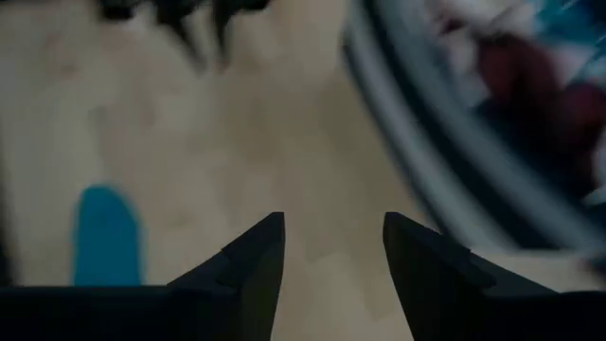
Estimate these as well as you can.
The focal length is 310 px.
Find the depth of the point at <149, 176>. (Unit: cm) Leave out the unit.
42.5
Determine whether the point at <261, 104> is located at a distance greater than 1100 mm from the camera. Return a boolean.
false
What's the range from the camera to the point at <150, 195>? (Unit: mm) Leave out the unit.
416
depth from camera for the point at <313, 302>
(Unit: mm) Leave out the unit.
397
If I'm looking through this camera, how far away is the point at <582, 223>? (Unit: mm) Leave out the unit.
205
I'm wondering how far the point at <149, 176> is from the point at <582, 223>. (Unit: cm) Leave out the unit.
46.1
